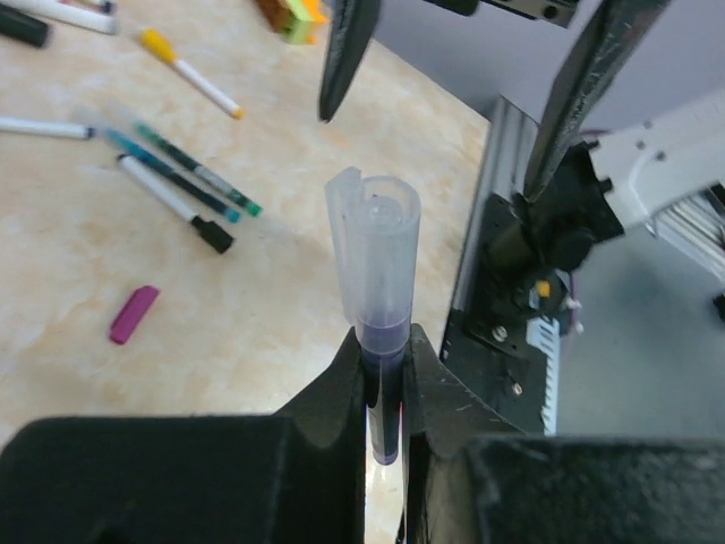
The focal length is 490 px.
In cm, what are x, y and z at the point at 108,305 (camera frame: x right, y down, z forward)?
(-16.4, 2.2, 32.3)

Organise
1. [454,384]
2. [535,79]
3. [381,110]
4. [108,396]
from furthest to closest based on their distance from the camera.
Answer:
[535,79]
[381,110]
[108,396]
[454,384]

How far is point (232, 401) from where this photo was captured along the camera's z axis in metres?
0.330

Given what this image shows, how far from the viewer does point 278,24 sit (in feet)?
1.749

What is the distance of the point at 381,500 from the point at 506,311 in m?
0.223

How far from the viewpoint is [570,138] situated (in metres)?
0.159

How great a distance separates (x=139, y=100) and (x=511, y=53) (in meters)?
0.480

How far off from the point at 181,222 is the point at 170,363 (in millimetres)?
110

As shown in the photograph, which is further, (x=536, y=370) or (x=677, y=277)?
(x=677, y=277)

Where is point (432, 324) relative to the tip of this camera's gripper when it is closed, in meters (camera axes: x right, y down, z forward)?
(0.055, 0.028, 0.292)

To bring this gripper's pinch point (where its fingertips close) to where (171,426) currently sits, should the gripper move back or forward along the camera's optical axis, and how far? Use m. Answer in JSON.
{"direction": "back", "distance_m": 0.112}

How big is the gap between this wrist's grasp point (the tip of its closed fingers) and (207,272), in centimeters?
25.0

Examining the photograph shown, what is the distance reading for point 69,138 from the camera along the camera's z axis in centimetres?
36.7

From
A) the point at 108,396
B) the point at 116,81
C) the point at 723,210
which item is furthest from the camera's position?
the point at 723,210

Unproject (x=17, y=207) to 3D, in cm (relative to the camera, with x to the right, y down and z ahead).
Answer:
(-22.3, -4.2, 32.7)

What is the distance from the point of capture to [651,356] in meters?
0.566

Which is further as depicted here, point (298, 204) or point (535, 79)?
point (535, 79)

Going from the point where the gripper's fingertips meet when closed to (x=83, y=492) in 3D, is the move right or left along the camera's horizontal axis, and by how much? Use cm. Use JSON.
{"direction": "left", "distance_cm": 2.6}

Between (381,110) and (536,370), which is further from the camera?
(381,110)

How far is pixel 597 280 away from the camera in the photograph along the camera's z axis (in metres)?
0.589

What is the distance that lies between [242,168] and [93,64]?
143mm

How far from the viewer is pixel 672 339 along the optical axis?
0.605 meters

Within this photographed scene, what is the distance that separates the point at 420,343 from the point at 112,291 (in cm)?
27.3

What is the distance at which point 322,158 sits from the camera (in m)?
0.478

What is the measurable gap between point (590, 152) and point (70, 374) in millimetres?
409

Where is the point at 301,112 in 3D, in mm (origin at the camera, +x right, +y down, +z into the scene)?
(-60, -160, 495)

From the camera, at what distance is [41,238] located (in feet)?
1.065
